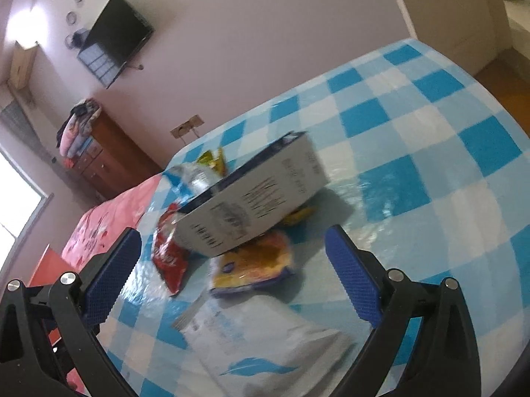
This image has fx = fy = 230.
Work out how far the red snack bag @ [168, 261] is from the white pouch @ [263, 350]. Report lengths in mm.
Approx. 162 mm
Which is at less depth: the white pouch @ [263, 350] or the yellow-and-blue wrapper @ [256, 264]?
The white pouch
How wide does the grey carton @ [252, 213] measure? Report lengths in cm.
Approx. 5.8 cm
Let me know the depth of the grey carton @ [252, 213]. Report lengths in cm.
Approx. 18.4 cm
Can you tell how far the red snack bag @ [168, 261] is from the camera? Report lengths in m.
Approx. 0.244 m
